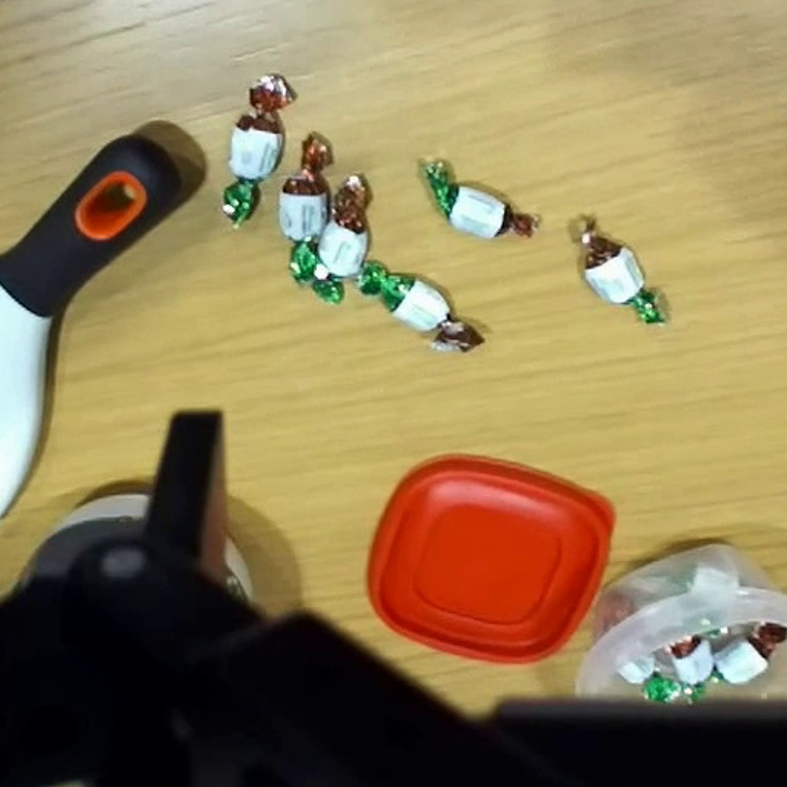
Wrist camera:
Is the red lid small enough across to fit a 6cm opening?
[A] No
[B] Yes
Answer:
[A] No
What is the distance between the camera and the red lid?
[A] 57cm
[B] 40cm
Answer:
[A] 57cm
